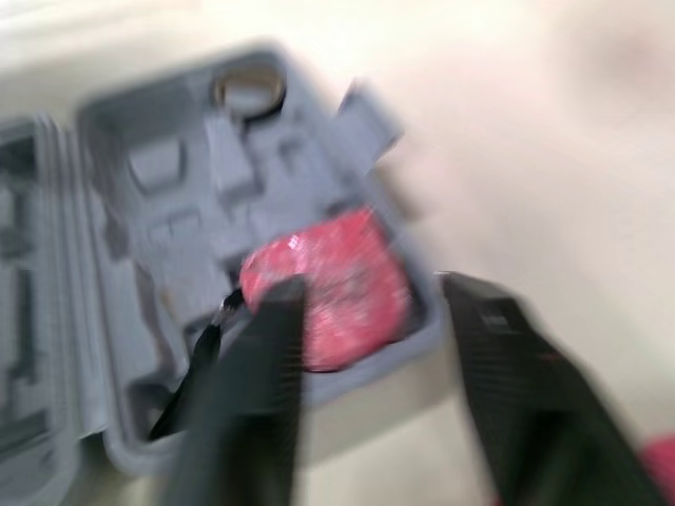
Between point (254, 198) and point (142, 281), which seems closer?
point (142, 281)

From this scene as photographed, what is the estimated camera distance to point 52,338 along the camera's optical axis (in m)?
0.148

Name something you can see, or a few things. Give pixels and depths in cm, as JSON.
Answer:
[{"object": "tape measure", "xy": [327, 286], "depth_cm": 15.2}]

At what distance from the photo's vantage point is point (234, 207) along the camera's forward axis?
7.57 inches

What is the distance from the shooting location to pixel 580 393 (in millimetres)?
61

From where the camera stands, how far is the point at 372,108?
0.188 m

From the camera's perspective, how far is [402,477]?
0.425 feet

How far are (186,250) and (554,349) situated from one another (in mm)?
153

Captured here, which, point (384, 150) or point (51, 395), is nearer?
point (51, 395)

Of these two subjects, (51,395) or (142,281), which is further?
(142,281)

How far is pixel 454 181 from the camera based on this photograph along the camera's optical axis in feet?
0.661

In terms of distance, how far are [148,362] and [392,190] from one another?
0.128 meters

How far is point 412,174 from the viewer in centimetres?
20.6

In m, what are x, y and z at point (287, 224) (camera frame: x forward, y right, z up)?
(0.180, -0.022, 0.012)

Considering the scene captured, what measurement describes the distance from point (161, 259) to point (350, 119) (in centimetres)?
10.6

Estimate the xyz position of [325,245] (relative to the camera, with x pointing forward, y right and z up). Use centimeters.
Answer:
(16.4, -0.5, 0.2)

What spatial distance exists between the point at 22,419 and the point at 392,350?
0.425 feet

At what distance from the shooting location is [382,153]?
181 millimetres
